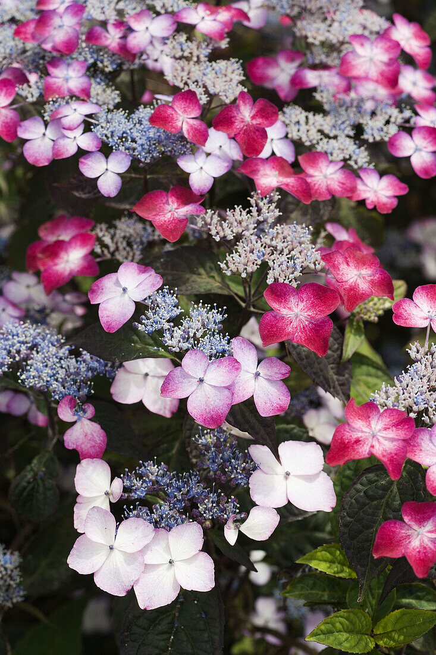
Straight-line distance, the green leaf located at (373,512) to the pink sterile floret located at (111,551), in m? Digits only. 0.099
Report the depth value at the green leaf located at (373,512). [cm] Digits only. 33.4
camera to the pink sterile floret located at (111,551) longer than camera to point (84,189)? no
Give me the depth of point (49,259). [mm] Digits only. 428
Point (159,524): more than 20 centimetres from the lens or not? yes
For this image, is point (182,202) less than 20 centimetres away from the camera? no
